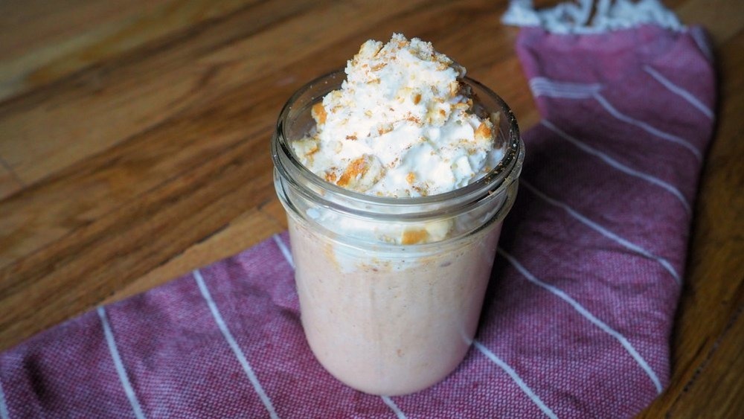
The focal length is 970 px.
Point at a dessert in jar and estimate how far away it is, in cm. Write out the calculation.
Location: (393, 210)
Edge pixels: (385, 394), (402, 37)
Span in pixels = √((402 - 385)² + (394 - 37)²) = 357 px
Physical span ≈ 11.8 cm
Depth = focal length × physical span / span in pixels = 970 × 11.8 / 357 = 32.1 cm
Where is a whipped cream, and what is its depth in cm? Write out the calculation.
Location: (401, 124)
Edge pixels: (292, 144), (498, 123)
Span in pixels = √((498 - 292)² + (144 - 123)²) = 207 px
Physical span ≈ 6.7 cm
Depth = focal length × physical span / span in pixels = 970 × 6.7 / 207 = 31.4 cm
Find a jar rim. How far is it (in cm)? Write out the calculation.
Location: (454, 194)
Edge pixels: (271, 149), (519, 167)
Span in pixels = √((519 - 271)² + (167 - 149)²) = 249 px
Physical span ≈ 8.0 cm
Depth = focal length × physical span / span in pixels = 970 × 8.0 / 249 = 31.2 cm
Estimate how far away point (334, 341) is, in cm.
36.4
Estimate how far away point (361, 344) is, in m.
0.357
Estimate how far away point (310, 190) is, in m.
0.314
